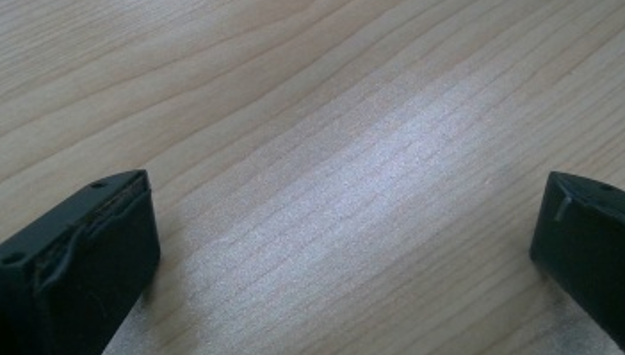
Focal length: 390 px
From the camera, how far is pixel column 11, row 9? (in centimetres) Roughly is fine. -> 13 centimetres
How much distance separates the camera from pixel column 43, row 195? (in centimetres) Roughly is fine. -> 10 centimetres
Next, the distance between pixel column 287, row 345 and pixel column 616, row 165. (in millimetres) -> 106 millimetres
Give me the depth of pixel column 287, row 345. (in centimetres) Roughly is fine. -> 9 centimetres
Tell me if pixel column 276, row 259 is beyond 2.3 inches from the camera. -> yes
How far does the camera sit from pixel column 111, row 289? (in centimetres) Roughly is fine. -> 7 centimetres
